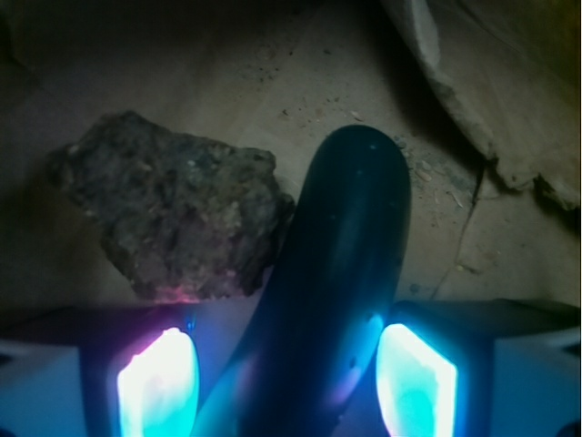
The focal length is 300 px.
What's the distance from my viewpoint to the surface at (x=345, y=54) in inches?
approximately 3.4 inches
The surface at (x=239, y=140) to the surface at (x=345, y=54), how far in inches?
approximately 1.7 inches
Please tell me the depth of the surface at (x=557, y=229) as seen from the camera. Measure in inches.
approximately 3.1 inches
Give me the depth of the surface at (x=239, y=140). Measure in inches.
approximately 3.0 inches
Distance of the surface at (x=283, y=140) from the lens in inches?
approximately 3.1 inches
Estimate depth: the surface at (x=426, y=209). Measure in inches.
approximately 3.0 inches
